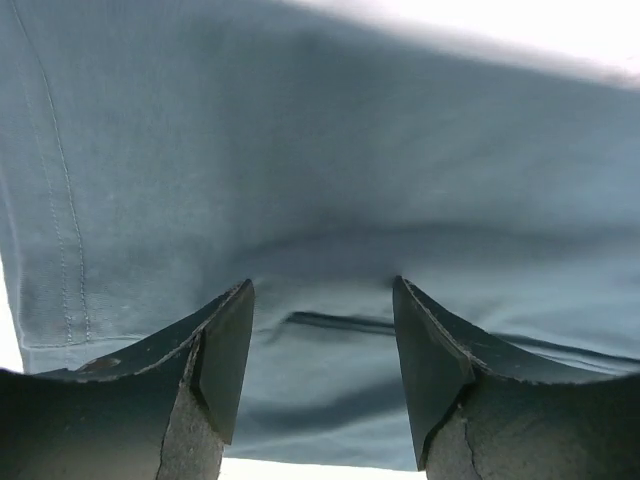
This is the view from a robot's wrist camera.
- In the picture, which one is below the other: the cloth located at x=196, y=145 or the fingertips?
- The fingertips.
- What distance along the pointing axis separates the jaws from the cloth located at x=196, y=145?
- About 32 millimeters.
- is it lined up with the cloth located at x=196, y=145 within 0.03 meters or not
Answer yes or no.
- No.
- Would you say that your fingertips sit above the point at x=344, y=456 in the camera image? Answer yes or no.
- Yes.
